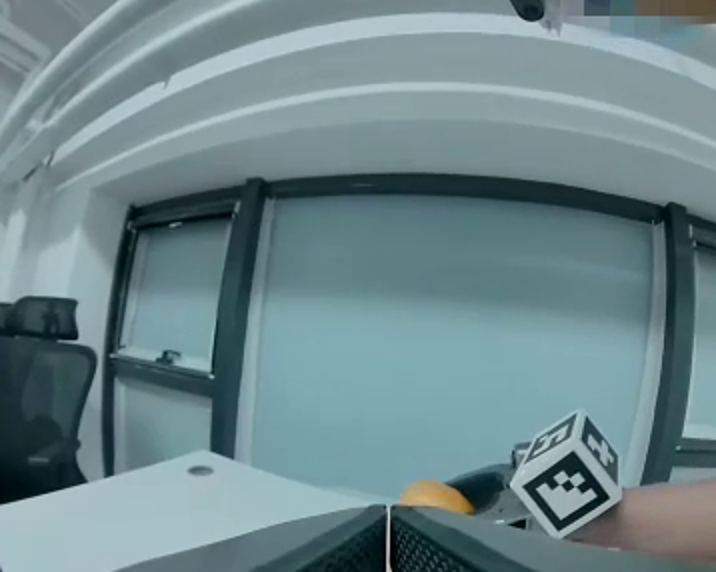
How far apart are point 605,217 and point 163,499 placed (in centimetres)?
160.6

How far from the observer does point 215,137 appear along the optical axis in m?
1.126

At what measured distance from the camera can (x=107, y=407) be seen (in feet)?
4.600

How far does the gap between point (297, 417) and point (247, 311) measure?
50.3cm

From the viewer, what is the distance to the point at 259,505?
20.76 inches

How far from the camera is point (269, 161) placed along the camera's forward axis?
3.904ft

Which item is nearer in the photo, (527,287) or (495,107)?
(495,107)

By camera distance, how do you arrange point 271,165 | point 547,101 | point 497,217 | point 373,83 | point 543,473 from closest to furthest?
point 543,473
point 547,101
point 373,83
point 497,217
point 271,165

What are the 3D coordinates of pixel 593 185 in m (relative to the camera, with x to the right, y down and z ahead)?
(0.822, -0.407, 0.919)

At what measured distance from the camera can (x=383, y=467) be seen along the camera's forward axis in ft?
3.242

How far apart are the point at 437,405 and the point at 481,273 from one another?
508mm

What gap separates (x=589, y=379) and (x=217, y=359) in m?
1.452

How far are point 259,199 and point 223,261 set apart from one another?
338mm

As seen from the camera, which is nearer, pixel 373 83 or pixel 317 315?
pixel 373 83

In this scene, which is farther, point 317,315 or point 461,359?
point 317,315

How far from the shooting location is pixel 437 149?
0.985 m

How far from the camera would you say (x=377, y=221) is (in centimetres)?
122.6

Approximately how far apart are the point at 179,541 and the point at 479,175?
4.386 feet

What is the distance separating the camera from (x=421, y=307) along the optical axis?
1091 millimetres

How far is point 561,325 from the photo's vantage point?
924mm

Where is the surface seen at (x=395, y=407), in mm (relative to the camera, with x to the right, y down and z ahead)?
(133, 439, 1031)

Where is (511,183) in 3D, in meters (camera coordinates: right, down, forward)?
(0.549, -0.400, 1.044)

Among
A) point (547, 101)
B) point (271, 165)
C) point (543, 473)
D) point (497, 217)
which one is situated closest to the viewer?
point (543, 473)
